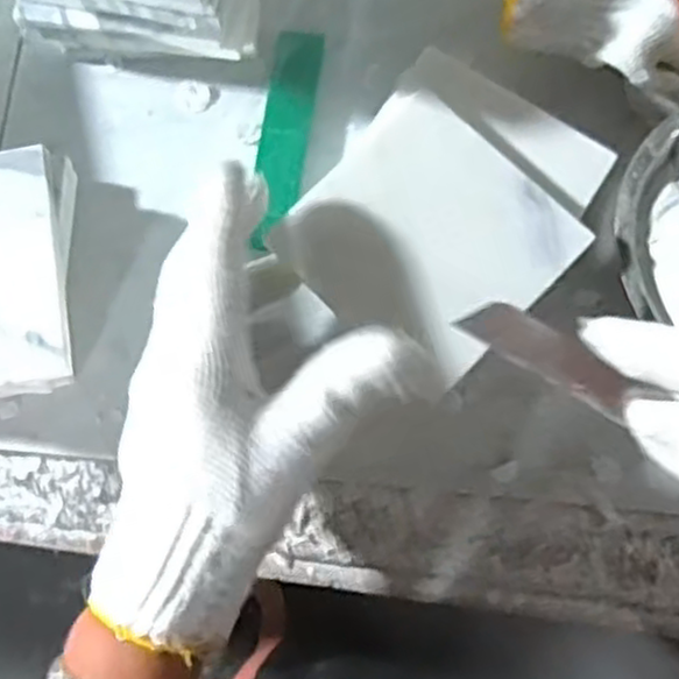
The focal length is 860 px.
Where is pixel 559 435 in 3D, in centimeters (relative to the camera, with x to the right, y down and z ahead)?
(9.9, 4.2, 39.6)

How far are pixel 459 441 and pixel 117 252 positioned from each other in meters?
0.186

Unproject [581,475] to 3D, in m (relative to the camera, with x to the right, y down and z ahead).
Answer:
(0.108, 0.060, 0.395)

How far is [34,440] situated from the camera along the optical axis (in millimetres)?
402

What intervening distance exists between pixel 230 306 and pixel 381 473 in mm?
128

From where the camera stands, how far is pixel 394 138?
1.219 feet

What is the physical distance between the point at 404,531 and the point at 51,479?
0.165 m

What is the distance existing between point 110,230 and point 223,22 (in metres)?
0.114

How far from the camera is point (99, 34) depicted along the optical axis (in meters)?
0.396

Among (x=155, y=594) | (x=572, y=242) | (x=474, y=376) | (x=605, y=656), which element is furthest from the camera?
(x=605, y=656)

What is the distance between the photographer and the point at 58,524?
407mm

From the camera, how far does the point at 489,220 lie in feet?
1.193

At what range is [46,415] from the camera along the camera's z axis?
15.74 inches

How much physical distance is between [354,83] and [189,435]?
211mm

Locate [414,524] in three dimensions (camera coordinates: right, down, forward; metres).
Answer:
(0.033, 0.083, 0.401)

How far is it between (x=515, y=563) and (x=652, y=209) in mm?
170

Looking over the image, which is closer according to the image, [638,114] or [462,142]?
[462,142]

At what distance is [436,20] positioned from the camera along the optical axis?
431 millimetres

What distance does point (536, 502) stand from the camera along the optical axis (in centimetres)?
39.8

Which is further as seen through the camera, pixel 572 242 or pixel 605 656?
pixel 605 656

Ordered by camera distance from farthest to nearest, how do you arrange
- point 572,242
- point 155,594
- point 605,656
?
point 605,656 → point 572,242 → point 155,594

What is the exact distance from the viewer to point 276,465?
0.301 m

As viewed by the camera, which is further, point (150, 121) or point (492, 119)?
point (150, 121)
